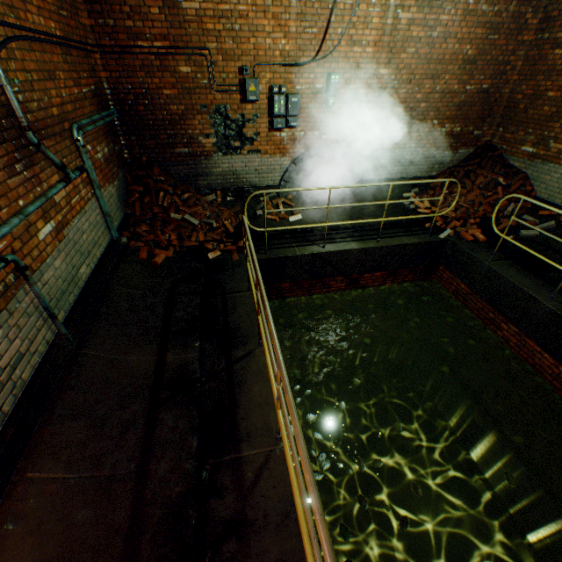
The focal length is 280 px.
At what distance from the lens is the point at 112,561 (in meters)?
2.03

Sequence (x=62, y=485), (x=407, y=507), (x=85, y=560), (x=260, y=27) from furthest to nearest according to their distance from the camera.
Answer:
1. (x=407, y=507)
2. (x=260, y=27)
3. (x=62, y=485)
4. (x=85, y=560)

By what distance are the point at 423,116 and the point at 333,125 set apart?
2.36 m

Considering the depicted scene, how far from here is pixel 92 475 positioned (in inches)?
94.0

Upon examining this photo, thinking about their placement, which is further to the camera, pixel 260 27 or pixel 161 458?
pixel 260 27

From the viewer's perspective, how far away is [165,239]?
5.73 metres

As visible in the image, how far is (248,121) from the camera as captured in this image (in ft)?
20.5

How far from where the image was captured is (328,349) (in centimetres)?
803

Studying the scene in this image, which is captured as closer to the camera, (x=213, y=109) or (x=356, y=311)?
(x=213, y=109)

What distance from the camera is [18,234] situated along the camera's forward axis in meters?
2.70

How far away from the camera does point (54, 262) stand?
318 cm

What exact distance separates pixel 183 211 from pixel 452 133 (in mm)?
7153

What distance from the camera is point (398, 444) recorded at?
7.46m

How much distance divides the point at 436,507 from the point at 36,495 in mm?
7628

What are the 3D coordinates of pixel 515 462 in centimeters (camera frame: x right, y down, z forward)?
(464, 358, 555)

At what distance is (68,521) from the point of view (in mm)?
2123

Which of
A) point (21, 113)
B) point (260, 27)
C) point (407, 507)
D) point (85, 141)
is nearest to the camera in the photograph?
point (21, 113)

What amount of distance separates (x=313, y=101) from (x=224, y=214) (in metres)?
3.21

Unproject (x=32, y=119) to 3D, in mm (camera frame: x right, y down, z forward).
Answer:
(-2748, -1785, 3113)

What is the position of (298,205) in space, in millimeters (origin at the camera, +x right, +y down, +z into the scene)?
(437, -1939, 7172)

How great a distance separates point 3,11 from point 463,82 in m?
8.38

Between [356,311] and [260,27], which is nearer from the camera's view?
[260,27]

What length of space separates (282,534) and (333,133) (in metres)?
7.30
